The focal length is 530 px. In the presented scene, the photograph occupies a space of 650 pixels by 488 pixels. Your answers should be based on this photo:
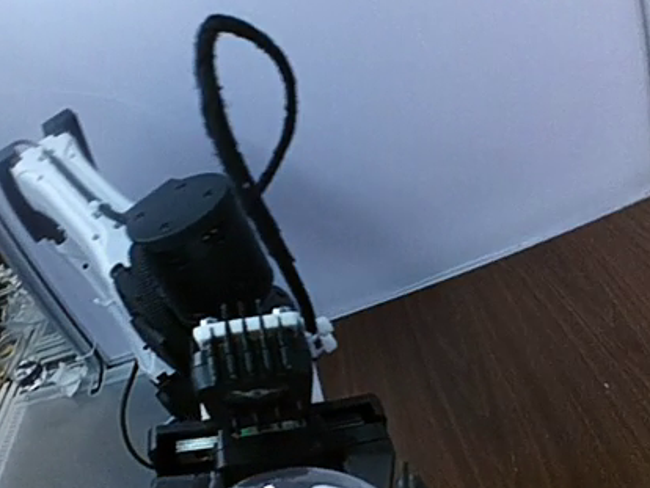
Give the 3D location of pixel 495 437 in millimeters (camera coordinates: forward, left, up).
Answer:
(528, -183, -207)

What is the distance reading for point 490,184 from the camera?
75.7 cm

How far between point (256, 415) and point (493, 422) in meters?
0.425

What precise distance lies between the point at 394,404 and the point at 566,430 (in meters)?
0.205

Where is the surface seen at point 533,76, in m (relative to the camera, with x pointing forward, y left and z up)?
(0.678, -0.291, 0.230)

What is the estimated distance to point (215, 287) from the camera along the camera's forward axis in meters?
0.245

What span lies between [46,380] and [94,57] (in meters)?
0.599

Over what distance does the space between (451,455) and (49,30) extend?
0.687 meters

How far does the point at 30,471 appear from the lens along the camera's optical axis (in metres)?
0.694

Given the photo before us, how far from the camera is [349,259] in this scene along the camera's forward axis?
791 millimetres

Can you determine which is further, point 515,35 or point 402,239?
point 402,239

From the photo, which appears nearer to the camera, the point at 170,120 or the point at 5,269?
the point at 170,120

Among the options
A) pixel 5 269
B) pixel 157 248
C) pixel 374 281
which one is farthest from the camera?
pixel 5 269

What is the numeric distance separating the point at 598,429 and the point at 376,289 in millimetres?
418

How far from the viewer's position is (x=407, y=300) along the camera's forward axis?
0.753 meters

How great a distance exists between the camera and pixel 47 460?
2.306 feet

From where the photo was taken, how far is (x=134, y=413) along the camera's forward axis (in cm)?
73.8

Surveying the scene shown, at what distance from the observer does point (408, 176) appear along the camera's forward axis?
2.407 feet

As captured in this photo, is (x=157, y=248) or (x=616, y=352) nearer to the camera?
(x=157, y=248)

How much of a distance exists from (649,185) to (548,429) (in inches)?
20.44

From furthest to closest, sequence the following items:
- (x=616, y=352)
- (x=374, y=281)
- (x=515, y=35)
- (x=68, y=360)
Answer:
(x=68, y=360) → (x=374, y=281) → (x=515, y=35) → (x=616, y=352)

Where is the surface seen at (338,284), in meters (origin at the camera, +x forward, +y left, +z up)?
(0.812, -0.020, -0.062)

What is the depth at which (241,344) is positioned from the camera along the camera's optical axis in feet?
0.502
